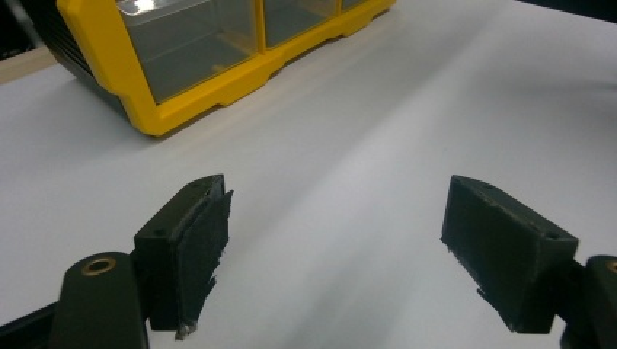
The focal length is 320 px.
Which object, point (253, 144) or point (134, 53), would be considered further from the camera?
point (253, 144)

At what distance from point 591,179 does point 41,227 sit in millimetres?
409

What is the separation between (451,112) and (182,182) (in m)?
0.25

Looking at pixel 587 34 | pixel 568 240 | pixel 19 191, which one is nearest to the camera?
pixel 568 240

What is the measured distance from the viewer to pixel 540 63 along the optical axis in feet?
1.20

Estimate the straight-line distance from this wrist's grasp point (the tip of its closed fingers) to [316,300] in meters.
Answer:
0.10

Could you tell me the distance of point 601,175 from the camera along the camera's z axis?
257 mm

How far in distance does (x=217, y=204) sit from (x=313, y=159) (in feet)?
0.56

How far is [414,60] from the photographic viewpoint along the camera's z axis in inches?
14.17

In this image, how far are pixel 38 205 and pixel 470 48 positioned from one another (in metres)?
0.45

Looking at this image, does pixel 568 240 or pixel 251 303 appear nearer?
pixel 568 240

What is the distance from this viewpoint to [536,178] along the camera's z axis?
0.25 metres

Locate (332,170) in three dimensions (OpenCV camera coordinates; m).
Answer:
(0.019, -0.003, 0.249)

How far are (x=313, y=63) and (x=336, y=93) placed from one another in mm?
58

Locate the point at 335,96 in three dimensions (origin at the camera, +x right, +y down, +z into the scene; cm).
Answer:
(2.6, -7.7, 31.0)

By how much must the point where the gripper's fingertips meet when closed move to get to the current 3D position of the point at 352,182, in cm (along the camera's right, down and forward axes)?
(2.4, -0.2, 12.8)

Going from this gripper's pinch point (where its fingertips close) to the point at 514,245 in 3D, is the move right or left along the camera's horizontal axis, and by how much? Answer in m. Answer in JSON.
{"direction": "right", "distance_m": 0.038}

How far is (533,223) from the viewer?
0.229ft

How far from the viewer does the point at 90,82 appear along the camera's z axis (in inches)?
10.39

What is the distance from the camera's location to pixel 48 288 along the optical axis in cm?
18.2

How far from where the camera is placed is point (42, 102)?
0.946 feet

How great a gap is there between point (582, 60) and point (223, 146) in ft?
1.41

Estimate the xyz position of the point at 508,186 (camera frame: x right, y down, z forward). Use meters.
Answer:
(0.156, 0.009, 0.245)

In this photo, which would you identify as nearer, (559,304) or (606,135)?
(559,304)

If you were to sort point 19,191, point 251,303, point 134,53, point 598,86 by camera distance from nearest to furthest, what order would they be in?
point 251,303 → point 134,53 → point 19,191 → point 598,86

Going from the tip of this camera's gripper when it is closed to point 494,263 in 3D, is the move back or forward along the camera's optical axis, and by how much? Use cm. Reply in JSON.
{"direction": "back", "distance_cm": 3.5}

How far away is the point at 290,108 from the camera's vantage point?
29.6 cm
